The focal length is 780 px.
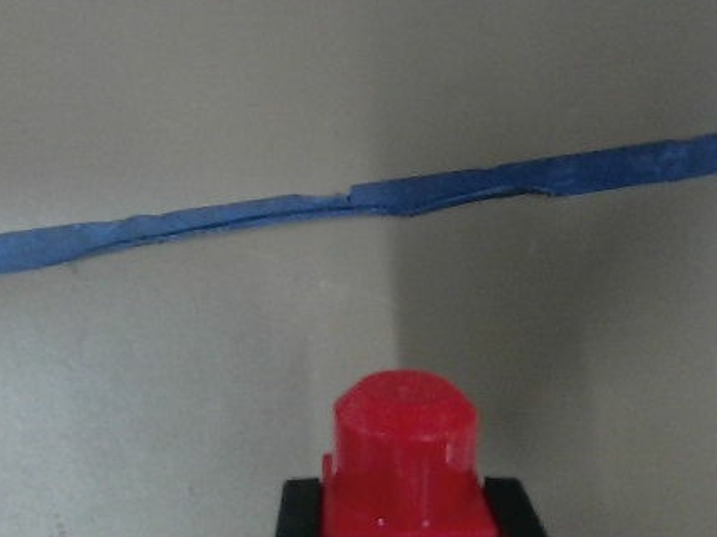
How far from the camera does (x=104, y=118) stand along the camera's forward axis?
18.5cm

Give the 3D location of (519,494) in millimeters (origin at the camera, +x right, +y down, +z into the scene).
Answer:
(31, 43, 151)

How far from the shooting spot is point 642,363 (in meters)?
0.20

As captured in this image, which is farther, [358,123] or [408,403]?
[358,123]

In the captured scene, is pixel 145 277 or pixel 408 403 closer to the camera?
pixel 408 403

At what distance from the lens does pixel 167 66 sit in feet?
0.60

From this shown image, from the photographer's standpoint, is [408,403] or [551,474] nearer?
[408,403]

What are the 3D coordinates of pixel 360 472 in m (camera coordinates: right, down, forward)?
(0.000, 0.036, 0.139)

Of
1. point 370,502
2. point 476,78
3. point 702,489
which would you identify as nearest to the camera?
point 370,502

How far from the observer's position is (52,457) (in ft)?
0.66

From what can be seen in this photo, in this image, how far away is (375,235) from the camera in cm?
19.3

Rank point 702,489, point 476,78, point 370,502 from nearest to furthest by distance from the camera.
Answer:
1. point 370,502
2. point 476,78
3. point 702,489

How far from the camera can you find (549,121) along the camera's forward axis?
190 mm

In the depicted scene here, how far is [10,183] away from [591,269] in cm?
14.4

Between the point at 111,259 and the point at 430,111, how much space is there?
0.09 m

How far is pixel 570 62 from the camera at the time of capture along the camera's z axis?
188 mm

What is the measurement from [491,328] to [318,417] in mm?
50

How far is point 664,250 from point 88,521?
0.534 feet

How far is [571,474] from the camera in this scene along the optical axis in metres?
0.21

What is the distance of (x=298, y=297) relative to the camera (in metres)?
0.20

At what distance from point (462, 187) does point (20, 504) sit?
0.14m

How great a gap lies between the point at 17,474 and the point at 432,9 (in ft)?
0.51

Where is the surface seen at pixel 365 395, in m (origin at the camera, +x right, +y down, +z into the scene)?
(0.001, 0.024, 0.148)
